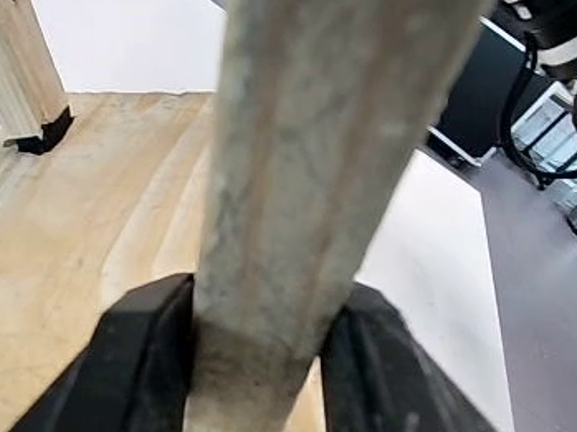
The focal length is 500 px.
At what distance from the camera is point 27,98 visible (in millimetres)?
196

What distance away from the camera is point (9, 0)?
186 millimetres

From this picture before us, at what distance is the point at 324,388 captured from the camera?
0.08m

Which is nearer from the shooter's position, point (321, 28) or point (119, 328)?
point (321, 28)

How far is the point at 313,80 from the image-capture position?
5.0 centimetres

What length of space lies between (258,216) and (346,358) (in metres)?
0.03

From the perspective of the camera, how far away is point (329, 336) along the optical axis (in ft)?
0.26

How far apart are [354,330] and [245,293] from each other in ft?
0.05

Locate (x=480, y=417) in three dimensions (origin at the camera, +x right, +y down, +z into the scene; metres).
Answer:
(0.023, 0.025, 0.063)

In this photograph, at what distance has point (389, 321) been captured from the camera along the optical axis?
0.243ft

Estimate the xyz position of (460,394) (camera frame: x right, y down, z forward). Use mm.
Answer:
(22, 23, 66)

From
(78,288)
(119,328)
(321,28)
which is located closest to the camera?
(321,28)

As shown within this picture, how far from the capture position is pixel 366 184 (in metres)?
0.06

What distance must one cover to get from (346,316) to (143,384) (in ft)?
0.10

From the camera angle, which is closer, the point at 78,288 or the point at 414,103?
the point at 414,103

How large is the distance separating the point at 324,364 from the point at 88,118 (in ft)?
0.64

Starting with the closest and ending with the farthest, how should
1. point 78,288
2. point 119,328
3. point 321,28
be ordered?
point 321,28
point 119,328
point 78,288

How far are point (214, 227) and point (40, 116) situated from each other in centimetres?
17.7

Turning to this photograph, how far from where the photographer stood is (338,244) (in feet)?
0.21

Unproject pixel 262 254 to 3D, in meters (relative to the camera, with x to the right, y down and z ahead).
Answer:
(-0.004, 0.005, 0.065)

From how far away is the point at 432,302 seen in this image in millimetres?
377

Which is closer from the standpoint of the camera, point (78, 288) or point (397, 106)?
point (397, 106)
